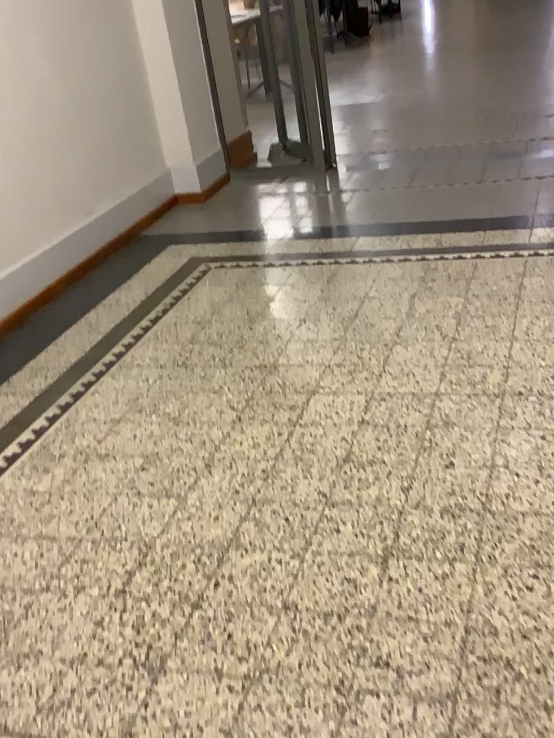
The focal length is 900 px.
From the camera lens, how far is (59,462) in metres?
2.73

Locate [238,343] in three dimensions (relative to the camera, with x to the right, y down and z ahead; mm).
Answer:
(-144, -93, 3329)

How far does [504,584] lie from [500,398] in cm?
85

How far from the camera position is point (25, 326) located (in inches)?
151

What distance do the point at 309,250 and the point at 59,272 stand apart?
1.18 m

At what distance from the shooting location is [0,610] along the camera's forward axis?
2129 mm

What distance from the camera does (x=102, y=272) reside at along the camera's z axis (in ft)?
14.3

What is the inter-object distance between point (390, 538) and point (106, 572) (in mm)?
688

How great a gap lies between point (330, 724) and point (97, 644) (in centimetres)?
57

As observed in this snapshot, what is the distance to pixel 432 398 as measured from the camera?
2.73 meters

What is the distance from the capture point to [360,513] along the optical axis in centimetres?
227

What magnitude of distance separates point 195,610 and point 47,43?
122 inches

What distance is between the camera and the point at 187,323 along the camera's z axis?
11.8 feet

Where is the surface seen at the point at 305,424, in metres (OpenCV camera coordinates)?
(0.09, 0.17, 2.72)

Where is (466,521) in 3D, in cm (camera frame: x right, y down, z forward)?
(46, 37, 216)

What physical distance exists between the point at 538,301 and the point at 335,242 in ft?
4.10

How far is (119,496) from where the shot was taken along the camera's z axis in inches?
98.8

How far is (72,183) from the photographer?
14.4ft
